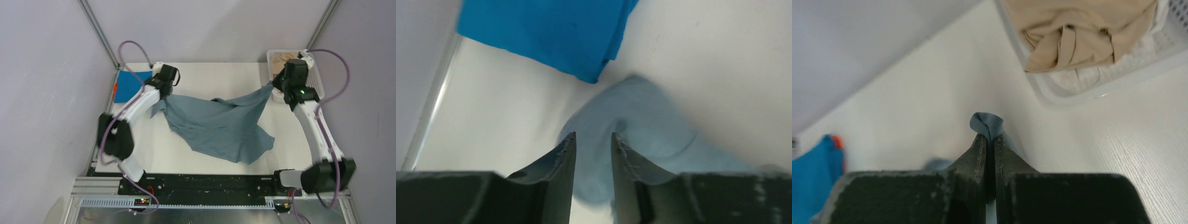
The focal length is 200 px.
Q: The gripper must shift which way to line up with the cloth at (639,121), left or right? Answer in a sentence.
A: In this image, the cloth at (639,121) sits on the gripper's right.
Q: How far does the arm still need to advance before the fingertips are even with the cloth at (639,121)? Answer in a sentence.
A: Along the gripper's pointing direction, the cloth at (639,121) lies ahead of the fingertips by 92 mm.
